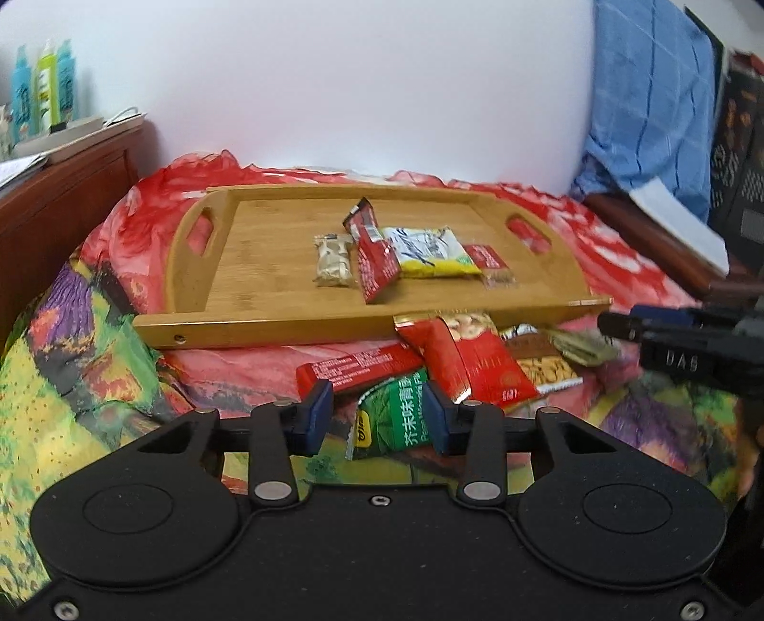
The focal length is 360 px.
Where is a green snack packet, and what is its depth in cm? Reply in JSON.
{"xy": [388, 417], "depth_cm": 17.7}
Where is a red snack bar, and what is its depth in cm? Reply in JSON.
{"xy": [354, 371], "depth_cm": 19.7}
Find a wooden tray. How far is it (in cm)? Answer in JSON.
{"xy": [250, 290], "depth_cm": 25.6}
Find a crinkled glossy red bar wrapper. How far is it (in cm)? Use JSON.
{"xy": [377, 262], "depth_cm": 27.1}
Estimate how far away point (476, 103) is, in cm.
62.2
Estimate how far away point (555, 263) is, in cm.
31.9
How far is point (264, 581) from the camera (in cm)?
3.8
